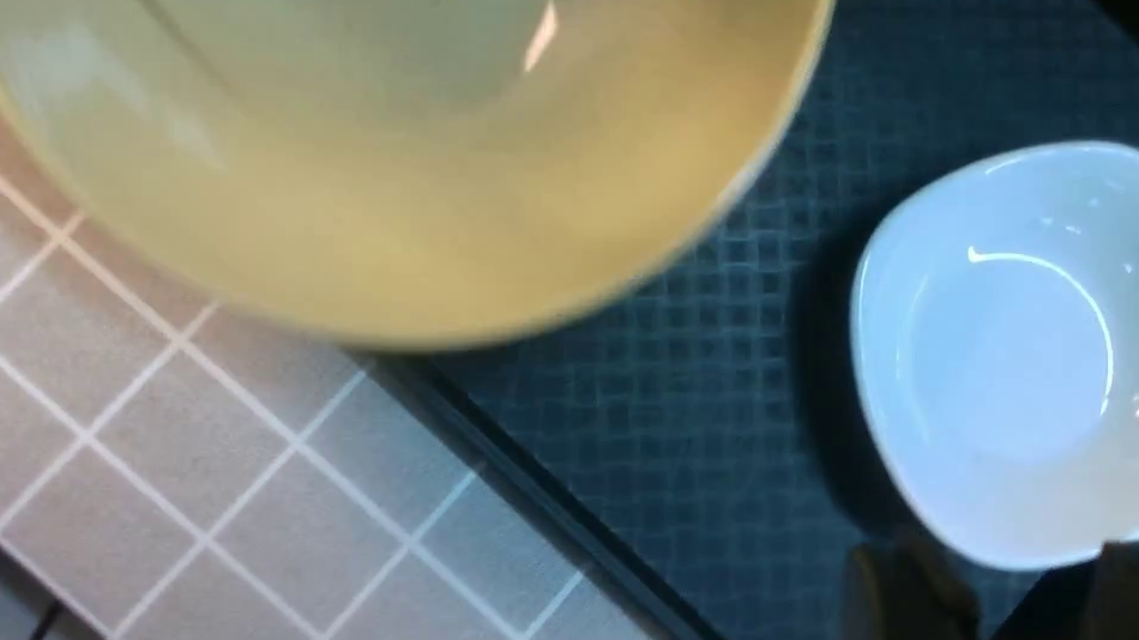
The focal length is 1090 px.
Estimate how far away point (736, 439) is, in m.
0.36
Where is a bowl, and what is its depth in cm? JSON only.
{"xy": [390, 104], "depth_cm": 34.0}
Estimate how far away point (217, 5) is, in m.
0.33
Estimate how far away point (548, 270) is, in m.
0.29
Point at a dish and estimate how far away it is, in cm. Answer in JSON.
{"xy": [1052, 358], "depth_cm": 37.3}
